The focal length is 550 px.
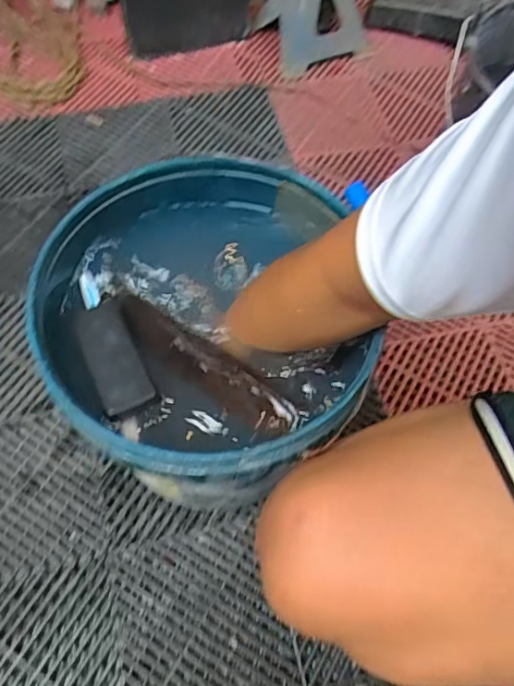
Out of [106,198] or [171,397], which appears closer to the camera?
[171,397]

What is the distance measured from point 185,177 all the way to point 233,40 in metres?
0.78

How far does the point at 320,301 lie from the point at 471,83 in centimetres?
49.2

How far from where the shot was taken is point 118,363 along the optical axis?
47.6 cm

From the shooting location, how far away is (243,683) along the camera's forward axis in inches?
24.55

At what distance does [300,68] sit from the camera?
3.717ft

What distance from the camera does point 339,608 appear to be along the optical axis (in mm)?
352

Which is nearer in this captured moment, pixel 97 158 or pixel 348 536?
pixel 348 536

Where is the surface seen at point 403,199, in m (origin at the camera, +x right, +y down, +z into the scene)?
(0.089, -0.088, 0.334)

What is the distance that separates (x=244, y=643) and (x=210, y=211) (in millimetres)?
498

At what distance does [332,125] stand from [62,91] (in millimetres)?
535

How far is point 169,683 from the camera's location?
0.62 meters

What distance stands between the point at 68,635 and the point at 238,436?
36.8cm

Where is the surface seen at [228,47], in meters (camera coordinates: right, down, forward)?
(-0.060, -0.633, 1.173)

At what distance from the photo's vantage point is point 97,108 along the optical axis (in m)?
1.07

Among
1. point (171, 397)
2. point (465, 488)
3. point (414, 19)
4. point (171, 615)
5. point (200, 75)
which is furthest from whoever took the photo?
point (414, 19)

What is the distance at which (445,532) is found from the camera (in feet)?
1.12

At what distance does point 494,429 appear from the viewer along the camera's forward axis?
0.38 m

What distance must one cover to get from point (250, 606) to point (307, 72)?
3.293ft

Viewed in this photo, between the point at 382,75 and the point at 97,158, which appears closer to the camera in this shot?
the point at 97,158

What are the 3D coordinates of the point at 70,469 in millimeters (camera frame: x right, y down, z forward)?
(-246, 167, 722)

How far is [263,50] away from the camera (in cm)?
115.6

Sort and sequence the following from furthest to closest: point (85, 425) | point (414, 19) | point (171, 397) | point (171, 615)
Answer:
point (414, 19)
point (171, 615)
point (171, 397)
point (85, 425)
